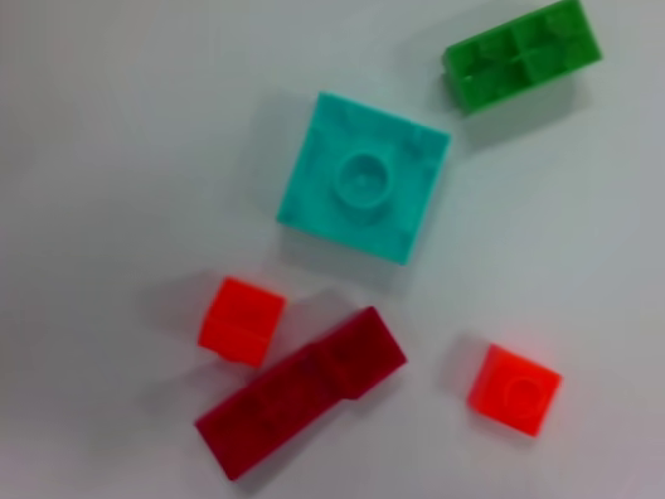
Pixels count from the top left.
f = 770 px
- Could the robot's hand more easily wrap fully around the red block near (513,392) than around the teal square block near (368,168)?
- Yes
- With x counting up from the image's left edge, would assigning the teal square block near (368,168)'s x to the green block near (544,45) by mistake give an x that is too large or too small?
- Too small
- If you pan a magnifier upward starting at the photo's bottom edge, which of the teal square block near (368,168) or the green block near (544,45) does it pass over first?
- The teal square block
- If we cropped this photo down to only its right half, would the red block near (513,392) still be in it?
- Yes
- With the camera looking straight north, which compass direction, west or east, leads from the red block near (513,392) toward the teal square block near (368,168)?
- West
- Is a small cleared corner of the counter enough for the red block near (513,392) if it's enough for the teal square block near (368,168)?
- Yes
